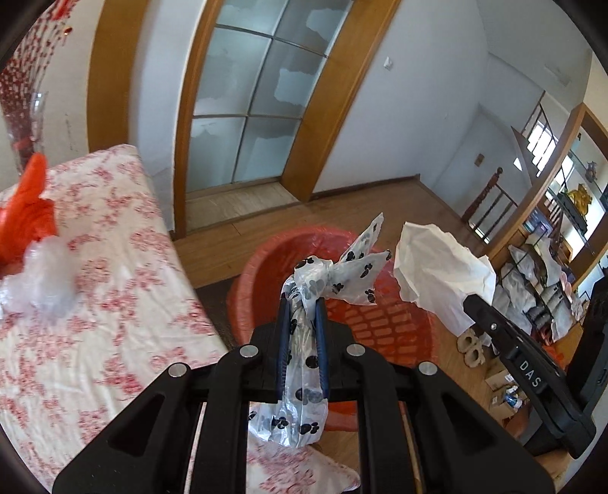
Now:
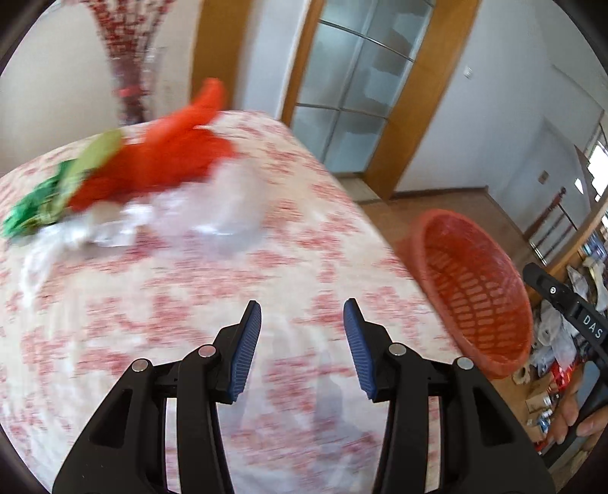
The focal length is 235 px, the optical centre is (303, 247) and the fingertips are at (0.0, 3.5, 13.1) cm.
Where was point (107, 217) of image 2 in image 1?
out of view
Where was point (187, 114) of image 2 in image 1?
[19, 197]
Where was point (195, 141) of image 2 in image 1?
[27, 220]
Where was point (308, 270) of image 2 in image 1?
[105, 333]
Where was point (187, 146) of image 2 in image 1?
[23, 226]
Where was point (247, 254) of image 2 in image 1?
[66, 320]
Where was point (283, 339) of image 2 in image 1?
[84, 395]
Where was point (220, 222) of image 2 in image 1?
[37, 298]
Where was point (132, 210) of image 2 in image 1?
out of view
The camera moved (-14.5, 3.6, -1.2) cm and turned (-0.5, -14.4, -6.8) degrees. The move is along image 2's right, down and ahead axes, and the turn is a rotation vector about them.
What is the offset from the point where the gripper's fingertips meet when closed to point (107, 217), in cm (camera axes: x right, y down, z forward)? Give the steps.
Match in image 1: out of view, so can't triangulate
Depth ≈ 13.8 cm
Right of the camera ≈ -15.7 cm
Down from the camera ≈ -2.4 cm
From the fingertips = (right, down, depth) − fingertips = (-15.7, -2.4, 13.8) − (0.0, 3.5, 13.1) = (-15.7, -5.9, 0.7) cm
Between the fingers? no
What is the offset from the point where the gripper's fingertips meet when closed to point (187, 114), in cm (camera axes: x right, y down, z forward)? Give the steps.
Match in image 1: (19, 197)
Lens distortion: too large to triangulate
Depth ≈ 15.9 cm
Right of the camera ≈ -9.9 cm
Down from the camera ≈ -11.3 cm
From the fingertips = (right, down, depth) − fingertips = (-9.9, -11.3, 15.9) − (0.0, 3.5, 13.1) = (-9.9, -14.8, 2.8) cm
Between the fingers? no
